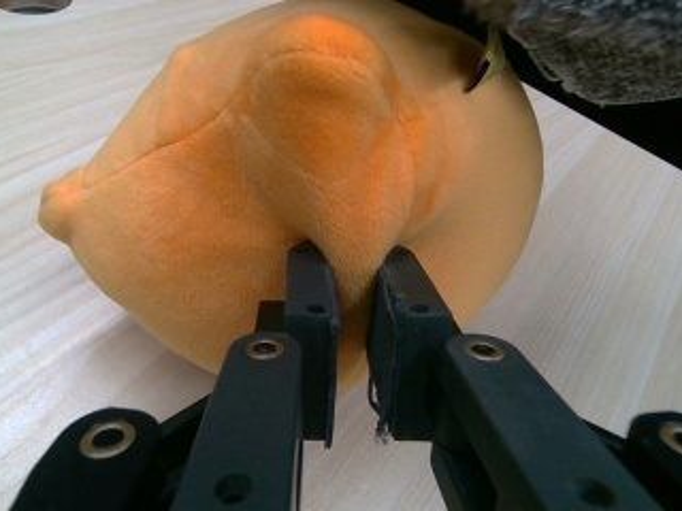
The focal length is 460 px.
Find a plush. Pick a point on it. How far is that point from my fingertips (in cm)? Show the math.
Where the fingertips would meet: at (346, 286), depth ~ 11.4 cm
Plush: at (312, 130), depth ~ 8.7 cm
Forward = object depth - fingertip depth = 8.7 - 11.4 = -2.7 cm
Right of the fingertips ~ -0.9 cm
Down from the fingertips ~ -3.1 cm
Distance = sqrt(forward**2 + right**2 + down**2) = sqrt((-2.7)**2 + (-0.9)**2 + (-3.1)**2) = 4.2 cm
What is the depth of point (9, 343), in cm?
15.6
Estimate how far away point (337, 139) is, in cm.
8.7
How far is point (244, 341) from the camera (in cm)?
7.2
